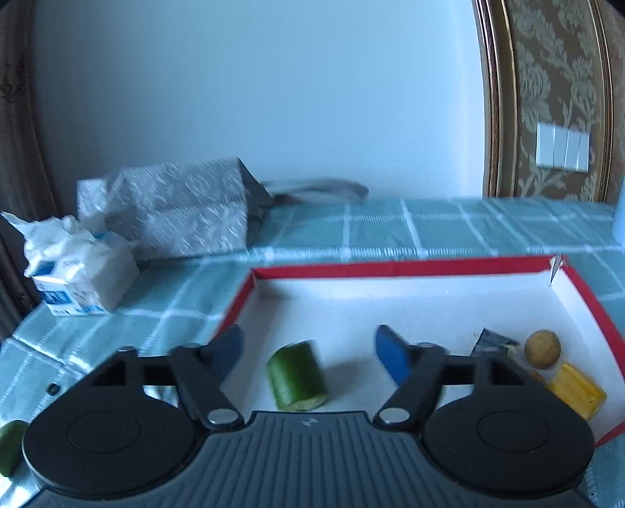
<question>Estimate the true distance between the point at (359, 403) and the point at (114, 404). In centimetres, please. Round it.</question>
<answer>16 centimetres</answer>
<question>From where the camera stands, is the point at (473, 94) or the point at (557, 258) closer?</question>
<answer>the point at (557, 258)</answer>
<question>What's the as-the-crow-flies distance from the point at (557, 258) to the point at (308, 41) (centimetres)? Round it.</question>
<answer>57 centimetres</answer>
